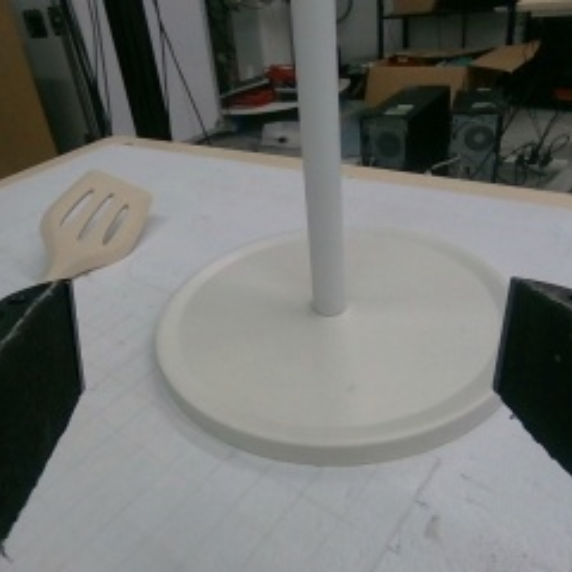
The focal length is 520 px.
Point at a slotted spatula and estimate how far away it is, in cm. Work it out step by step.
Position in the image: (75, 234)
Endpoints: (41, 229), (145, 218)
Apparent size = √((145 - 41)² + (229 - 218)²) = 105 px
Actual size ≈ 8.6 cm
Distance from the camera = focal length × actual size / apparent size = 520 × 8.6 / 105 = 42.6 cm
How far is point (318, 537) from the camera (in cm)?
20.0
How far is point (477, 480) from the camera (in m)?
0.209
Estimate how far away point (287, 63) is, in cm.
314.3
